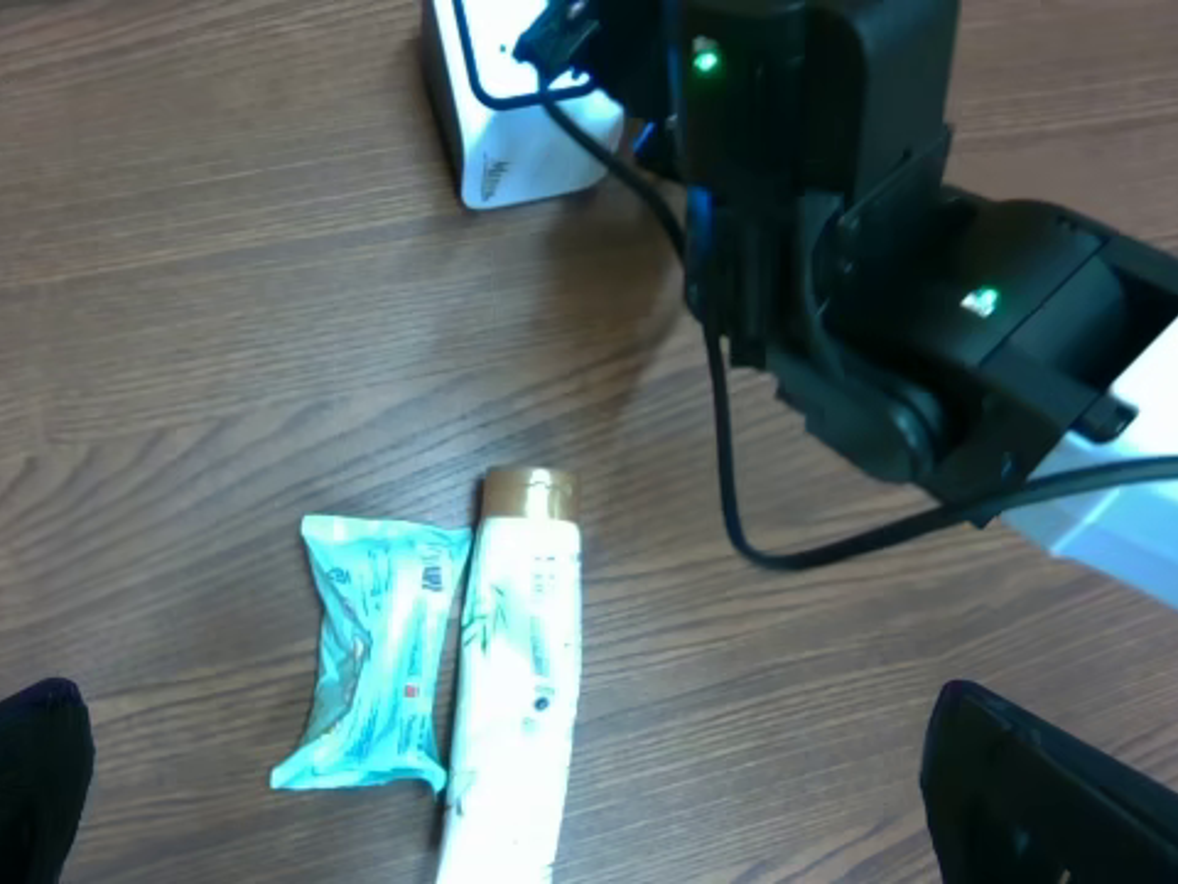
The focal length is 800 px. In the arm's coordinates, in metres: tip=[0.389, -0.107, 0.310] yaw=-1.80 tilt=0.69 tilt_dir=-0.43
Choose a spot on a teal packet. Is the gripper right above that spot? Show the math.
Teal packet: pixel (384, 563)
Where the gripper would land: (390, 650)
Offset right in the picture ≈ -0.004 m
Offset up in the picture ≈ 0.040 m
Picture right, in the arm's axes = (cos(yaw), sin(yaw)) = (cos(-1.80), sin(-1.80)) = (-0.227, -0.974)
Picture up, in the arm's axes = (-sin(yaw), cos(yaw)) = (0.974, -0.227)
Move = offset right · picture right + offset up · picture up = -0.004 · (-0.227, -0.974) + 0.040 · (0.974, -0.227) = (0.040, -0.005) m
Goal = tip + move = (0.389, -0.107) + (0.040, -0.005) = (0.429, -0.112) m
Length of the move = √(0.040² + (-0.005)²) = 0.040 m
Lined up (within 0.02 m)? 0.040 ≥ 0.02, so no
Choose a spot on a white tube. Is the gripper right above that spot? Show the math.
White tube: pixel (521, 602)
Where the gripper would land: (390, 650)
Offset right in the picture ≈ 0.060 m
Offset up in the picture ≈ 0.022 m
Picture right, in the arm's axes = (cos(yaw), sin(yaw)) = (cos(-1.80), sin(-1.80)) = (-0.227, -0.974)
Picture up, in the arm's axes = (-sin(yaw), cos(yaw)) = (0.974, -0.227)
Move = offset right · picture right + offset up · picture up = 0.060 · (-0.227, -0.974) + 0.022 · (0.974, -0.227) = (0.008, -0.063) m
Goal = tip + move = (0.389, -0.107) + (0.008, -0.063) = (0.397, -0.170) m
Length of the move = √(0.008² + (-0.063)²) = 0.064 m
Lined up (within 0.02 m)? 0.064 ≥ 0.02, so no
